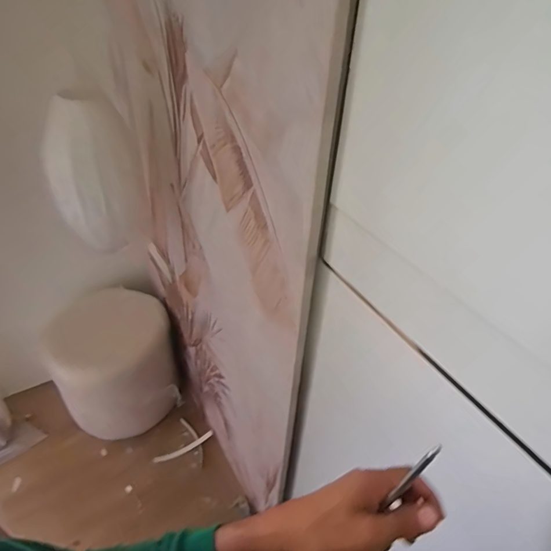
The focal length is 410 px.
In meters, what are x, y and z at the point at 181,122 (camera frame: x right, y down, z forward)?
(-0.218, -0.353, 0.955)

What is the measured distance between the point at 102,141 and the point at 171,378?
104.2 cm

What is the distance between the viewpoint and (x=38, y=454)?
1585 mm

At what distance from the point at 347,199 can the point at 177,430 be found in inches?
55.46

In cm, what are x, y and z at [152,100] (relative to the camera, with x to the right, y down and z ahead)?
(-34.2, -48.7, 114.8)

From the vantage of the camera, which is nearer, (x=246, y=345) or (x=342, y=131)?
(x=342, y=131)

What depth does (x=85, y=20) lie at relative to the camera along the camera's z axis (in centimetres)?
124.8

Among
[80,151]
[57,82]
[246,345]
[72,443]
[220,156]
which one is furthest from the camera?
[72,443]

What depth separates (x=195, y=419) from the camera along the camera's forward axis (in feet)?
5.55

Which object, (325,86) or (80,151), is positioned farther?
(80,151)

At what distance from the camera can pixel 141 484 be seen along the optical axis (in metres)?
1.53

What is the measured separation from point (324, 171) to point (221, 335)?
0.73 m

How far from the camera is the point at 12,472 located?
4.986 feet

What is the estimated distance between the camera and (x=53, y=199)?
100.1 centimetres

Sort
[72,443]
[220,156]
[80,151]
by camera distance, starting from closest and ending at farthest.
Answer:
[220,156] → [80,151] → [72,443]

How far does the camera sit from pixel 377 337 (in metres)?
0.81

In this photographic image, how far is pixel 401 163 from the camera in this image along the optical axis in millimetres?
534

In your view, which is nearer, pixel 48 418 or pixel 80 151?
pixel 80 151

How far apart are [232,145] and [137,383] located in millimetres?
1080

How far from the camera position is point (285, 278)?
737mm

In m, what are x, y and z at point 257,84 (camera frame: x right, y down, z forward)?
(-0.027, -0.280, 0.605)

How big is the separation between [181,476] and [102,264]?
2.781ft

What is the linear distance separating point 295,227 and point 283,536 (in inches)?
16.49
